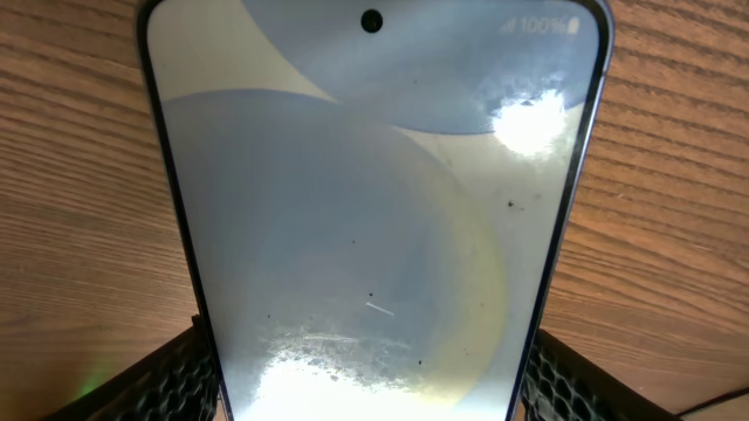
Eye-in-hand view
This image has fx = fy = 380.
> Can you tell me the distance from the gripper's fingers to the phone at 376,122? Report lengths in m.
Around 0.058 m.
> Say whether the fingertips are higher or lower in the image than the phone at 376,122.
Lower.
